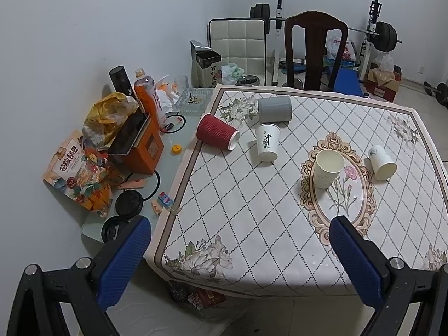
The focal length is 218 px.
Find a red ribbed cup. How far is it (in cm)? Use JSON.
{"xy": [217, 132], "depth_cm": 61.0}
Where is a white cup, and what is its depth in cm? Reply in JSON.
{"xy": [381, 161], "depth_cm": 50.7}
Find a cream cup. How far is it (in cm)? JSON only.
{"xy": [327, 168], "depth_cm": 48.3}
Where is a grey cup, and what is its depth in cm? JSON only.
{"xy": [274, 109], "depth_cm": 66.2}
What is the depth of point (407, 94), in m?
2.085
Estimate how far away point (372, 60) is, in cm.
193.3
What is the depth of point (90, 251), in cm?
53.2
